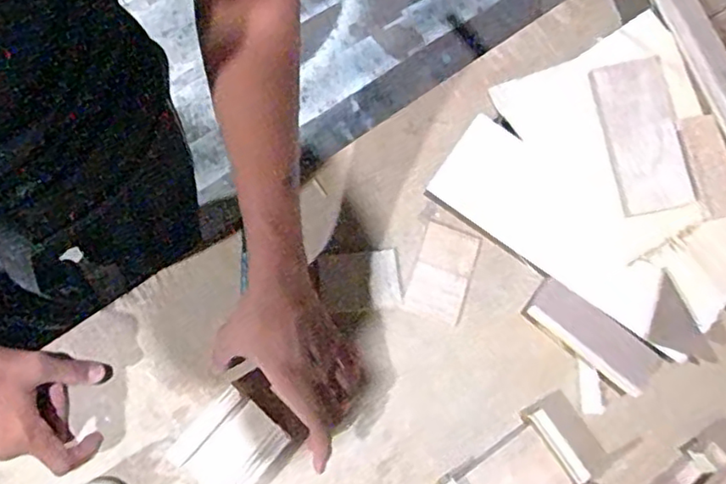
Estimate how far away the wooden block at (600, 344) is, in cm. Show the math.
Edge pixels: (534, 292), (649, 379)
Physical span: about 14.0 cm
Apparent span = sqrt((649 - 534)^2 + (379 - 292)^2) = 144 px
Focal length: about 610 px
Depth = focal length * physical span / apparent span = 610 * 14.0 / 144 = 59.3 cm
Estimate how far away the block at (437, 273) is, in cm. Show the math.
Edge pixels: (456, 230), (427, 318)
Physical span: about 9.5 cm
Apparent span = sqrt((456 - 427)^2 + (318 - 230)^2) = 93 px
Depth = focal length * physical span / apparent span = 610 * 9.5 / 93 = 62.3 cm
